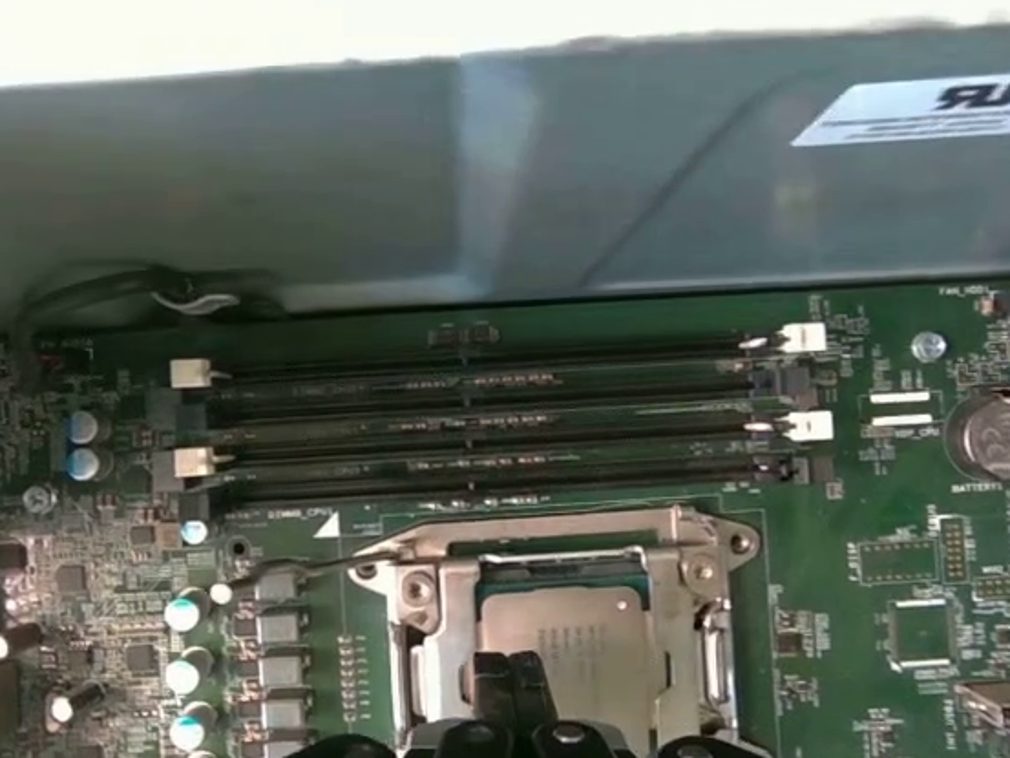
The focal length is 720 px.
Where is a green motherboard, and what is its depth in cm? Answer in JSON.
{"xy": [899, 572], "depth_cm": 18.2}
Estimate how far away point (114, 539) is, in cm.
18.1
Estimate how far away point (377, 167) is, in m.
0.096
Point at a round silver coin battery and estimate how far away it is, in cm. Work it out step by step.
Pixel: (994, 431)
Edges: (1001, 399), (1001, 479)
Apparent span = 479 - 399 = 80 px
Actual span ≈ 2.0 cm
Distance = focal length × actual span / apparent span = 720 × 2.0 / 80 = 18.0 cm
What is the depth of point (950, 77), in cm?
6.9
